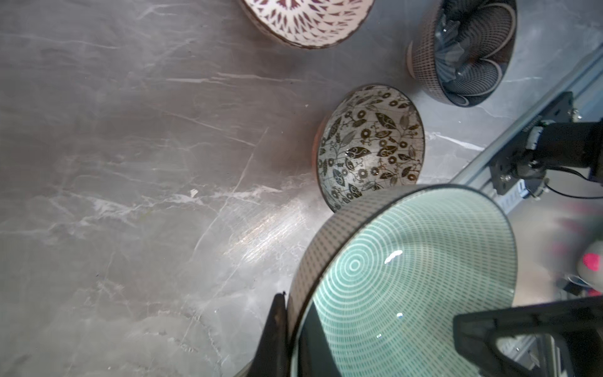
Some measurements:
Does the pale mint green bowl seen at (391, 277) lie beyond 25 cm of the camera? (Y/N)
N.

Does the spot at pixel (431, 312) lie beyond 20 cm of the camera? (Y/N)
N.

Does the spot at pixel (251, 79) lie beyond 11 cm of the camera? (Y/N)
Y.

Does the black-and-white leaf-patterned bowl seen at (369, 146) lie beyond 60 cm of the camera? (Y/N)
N.

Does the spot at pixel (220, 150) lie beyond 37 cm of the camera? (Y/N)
N.

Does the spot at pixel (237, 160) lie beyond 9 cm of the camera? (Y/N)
Y.

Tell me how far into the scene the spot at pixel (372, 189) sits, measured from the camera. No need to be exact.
23 cm.

